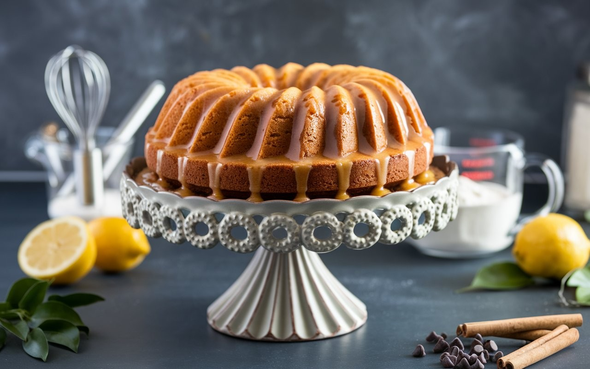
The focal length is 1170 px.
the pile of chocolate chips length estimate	0.068 meters
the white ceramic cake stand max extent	0.247 meters
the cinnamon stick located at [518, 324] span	0.100 meters
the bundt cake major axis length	0.218 meters
